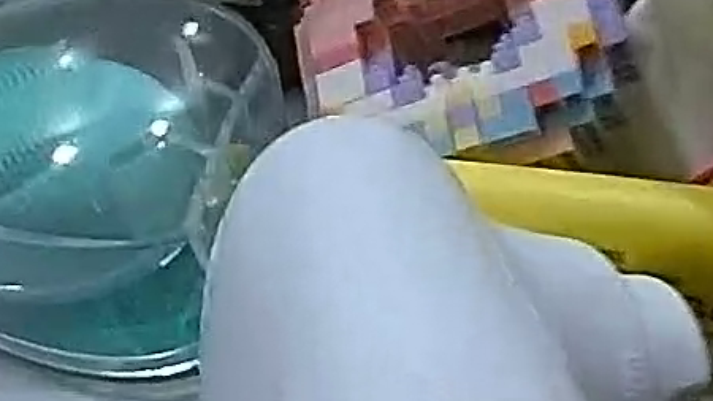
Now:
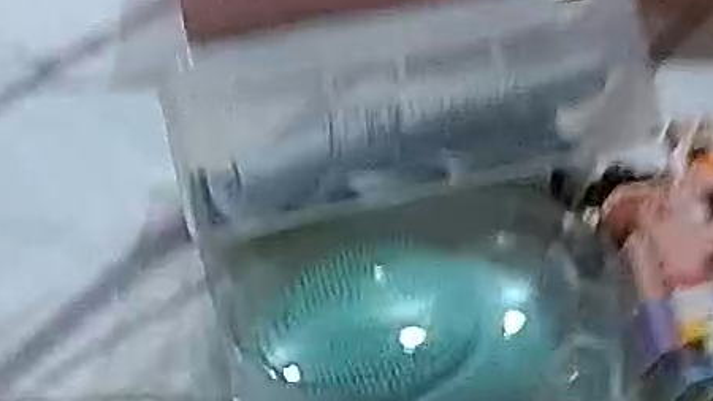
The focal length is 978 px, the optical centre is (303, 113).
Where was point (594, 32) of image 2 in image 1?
out of view
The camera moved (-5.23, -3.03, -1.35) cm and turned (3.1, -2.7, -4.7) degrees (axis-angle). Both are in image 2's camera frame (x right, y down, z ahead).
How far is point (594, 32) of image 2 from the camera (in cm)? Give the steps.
Match in image 1: out of view, so can't triangulate
Estimated depth ≈ 17.7 cm
